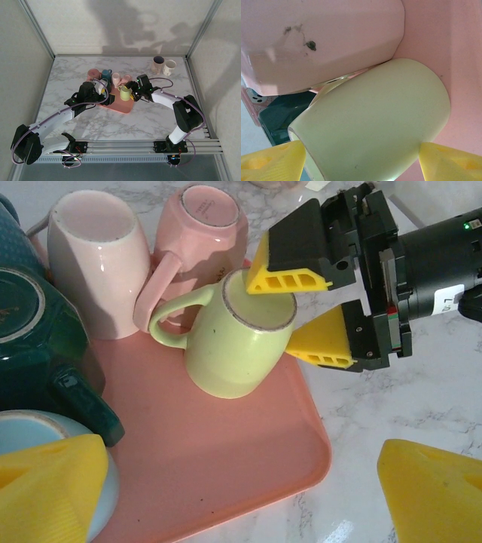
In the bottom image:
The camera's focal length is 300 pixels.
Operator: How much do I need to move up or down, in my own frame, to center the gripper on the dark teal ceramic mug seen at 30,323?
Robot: 17 millimeters up
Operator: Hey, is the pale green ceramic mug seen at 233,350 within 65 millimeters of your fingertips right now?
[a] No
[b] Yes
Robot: [a]
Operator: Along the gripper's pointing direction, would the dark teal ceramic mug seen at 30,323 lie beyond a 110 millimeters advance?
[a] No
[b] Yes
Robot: [a]
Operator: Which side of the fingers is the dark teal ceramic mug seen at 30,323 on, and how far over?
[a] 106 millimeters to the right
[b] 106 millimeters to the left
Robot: [b]
